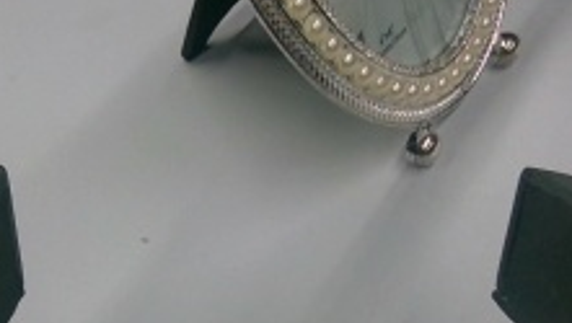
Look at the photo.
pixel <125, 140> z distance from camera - 23.1 cm
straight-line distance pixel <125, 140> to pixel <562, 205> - 18.0 cm
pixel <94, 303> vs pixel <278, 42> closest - pixel <278, 42>
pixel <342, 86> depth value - 16.8 cm
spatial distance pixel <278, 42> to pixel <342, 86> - 2.7 cm
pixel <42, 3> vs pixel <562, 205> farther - pixel <42, 3>
